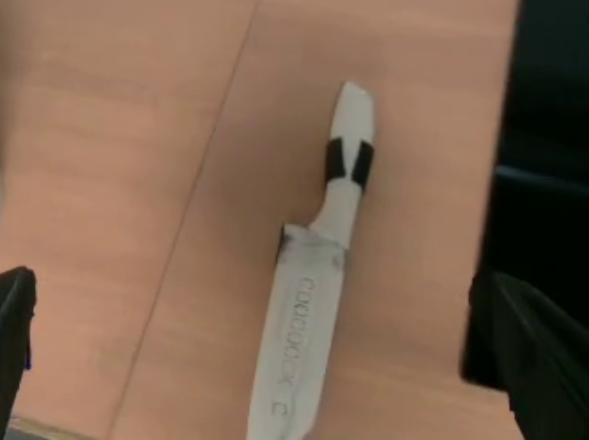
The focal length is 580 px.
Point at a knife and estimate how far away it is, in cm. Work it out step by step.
Position in the image: (294, 352)
Edge pixels: (276, 274), (340, 288)
Apparent size = sqrt((340 - 276)^2 + (288 - 274)^2) = 66 px
Real size: about 4.2 cm
Distance = focal length * real size / apparent size = 580 * 4.2 / 66 = 36.9 cm
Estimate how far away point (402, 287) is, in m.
0.377
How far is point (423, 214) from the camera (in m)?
0.393
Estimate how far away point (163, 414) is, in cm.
35.9
